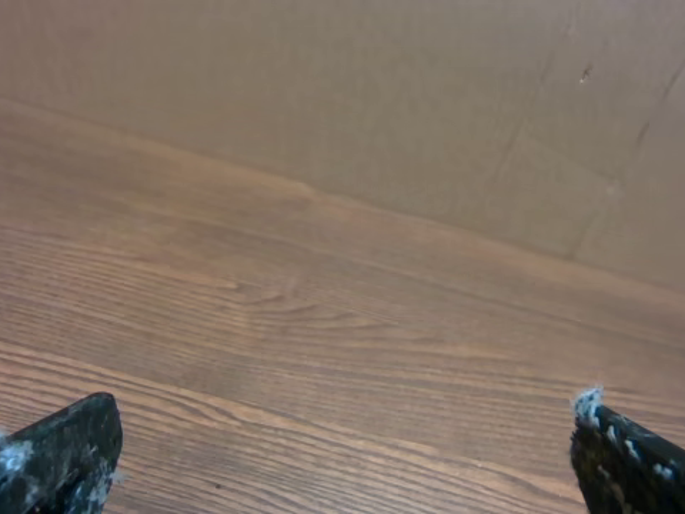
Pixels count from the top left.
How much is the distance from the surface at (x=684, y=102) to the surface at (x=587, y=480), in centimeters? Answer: The Euclidean distance from the surface at (x=684, y=102) to the surface at (x=587, y=480) measures 60.9cm.
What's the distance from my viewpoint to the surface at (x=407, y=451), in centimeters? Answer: The estimated depth of the surface at (x=407, y=451) from the camera is 29.8cm.
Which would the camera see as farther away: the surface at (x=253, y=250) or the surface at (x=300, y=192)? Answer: Comparing the surface at (x=253, y=250) with the surface at (x=300, y=192), the object at greater depth is the surface at (x=300, y=192).
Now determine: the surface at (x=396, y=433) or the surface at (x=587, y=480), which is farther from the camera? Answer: Comparing how far the surface at (x=396, y=433) and the surface at (x=587, y=480) are from the camera, the farther is the surface at (x=396, y=433).
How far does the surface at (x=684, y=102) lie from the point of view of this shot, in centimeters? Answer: From the look of it, the surface at (x=684, y=102) is 53.1cm from the camera.
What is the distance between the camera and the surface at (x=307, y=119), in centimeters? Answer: Along the camera's viewing axis, the surface at (x=307, y=119) is 58.6cm out.
